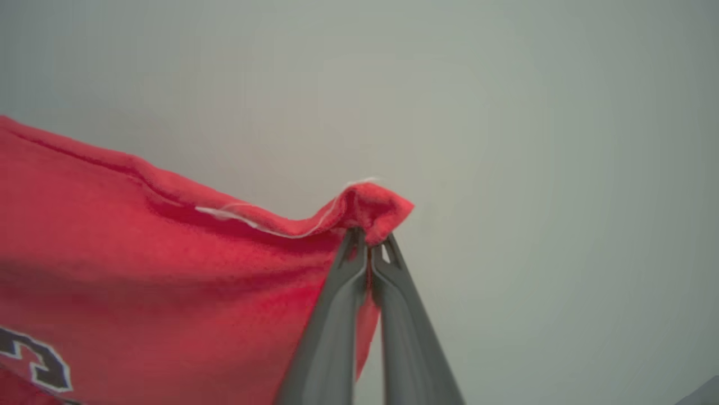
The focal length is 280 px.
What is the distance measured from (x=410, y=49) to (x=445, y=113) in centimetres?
8.9

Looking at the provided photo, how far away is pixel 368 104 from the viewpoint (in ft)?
1.215

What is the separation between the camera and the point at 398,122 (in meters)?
0.372

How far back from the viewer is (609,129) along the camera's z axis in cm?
30.9

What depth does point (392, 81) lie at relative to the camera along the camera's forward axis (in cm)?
35.2

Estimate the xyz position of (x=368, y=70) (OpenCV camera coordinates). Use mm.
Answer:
(15, -167, 353)

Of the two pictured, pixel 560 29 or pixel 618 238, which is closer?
pixel 560 29

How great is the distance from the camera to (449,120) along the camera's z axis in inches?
13.98

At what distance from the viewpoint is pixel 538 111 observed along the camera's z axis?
32.4cm

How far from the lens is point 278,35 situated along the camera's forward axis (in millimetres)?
363

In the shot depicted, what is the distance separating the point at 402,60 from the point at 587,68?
21.0 cm

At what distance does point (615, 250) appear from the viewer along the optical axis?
353mm

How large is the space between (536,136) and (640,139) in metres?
0.114

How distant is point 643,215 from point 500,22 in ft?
0.959

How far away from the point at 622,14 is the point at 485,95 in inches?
6.47

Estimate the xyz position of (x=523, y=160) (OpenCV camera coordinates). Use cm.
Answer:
(21.4, -5.2, 35.1)

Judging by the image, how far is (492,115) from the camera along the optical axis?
0.341m

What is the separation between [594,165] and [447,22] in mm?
245

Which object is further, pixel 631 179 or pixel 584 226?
pixel 584 226

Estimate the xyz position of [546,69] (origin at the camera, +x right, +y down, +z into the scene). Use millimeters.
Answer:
(218, -151, 309)

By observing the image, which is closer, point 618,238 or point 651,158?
point 651,158
